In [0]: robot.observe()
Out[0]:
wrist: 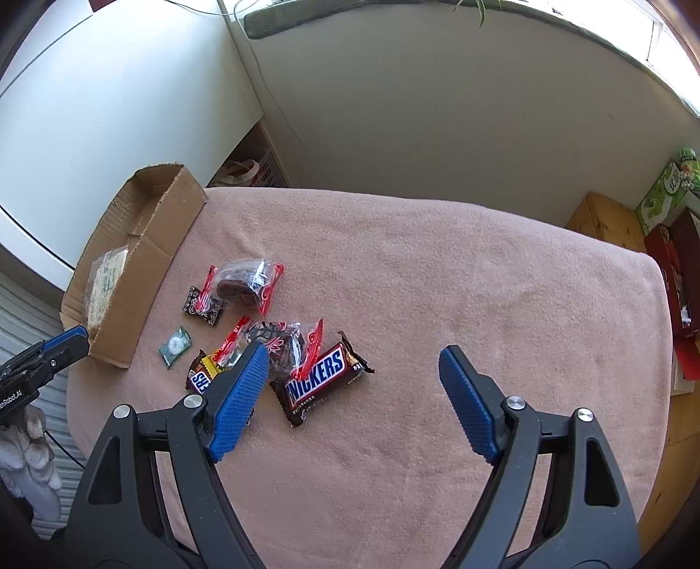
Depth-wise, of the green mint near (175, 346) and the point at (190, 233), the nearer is the green mint near (175, 346).
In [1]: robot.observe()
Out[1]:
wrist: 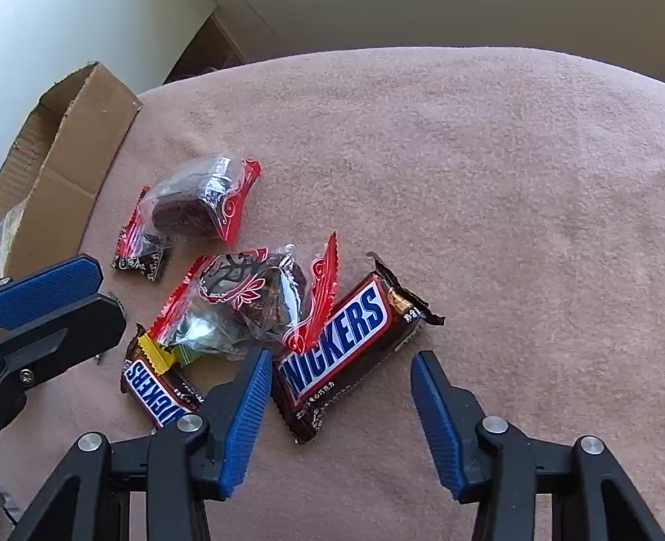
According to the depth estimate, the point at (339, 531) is 116 mm from the camera.
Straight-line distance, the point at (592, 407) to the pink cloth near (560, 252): 65 mm.
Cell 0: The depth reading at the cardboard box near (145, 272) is 234 mm.
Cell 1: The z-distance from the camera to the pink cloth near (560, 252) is 122 mm.
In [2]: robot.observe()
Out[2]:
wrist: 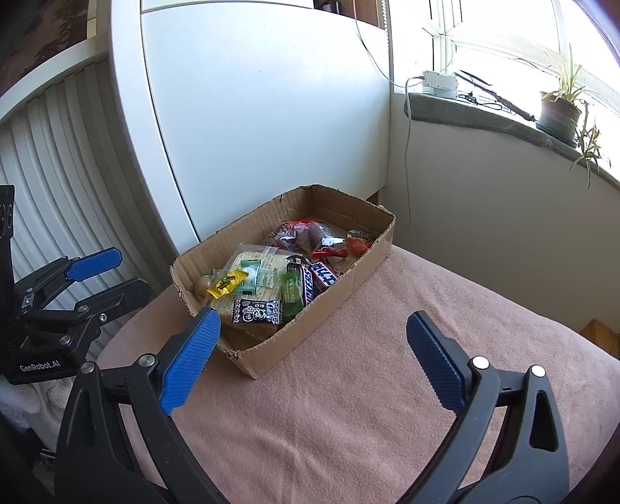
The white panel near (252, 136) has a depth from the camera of 335 mm.
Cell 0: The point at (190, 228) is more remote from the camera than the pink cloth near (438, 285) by 85 mm.
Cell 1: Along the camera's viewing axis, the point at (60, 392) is 185 mm out.
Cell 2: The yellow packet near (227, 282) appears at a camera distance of 242 mm.
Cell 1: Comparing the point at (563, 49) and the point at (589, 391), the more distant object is the point at (563, 49).
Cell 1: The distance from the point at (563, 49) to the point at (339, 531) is 748 mm.
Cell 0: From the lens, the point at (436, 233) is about 232 mm away.
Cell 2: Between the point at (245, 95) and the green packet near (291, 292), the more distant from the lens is the point at (245, 95).
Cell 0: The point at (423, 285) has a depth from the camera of 214 mm.
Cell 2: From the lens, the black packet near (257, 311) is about 221 mm away.
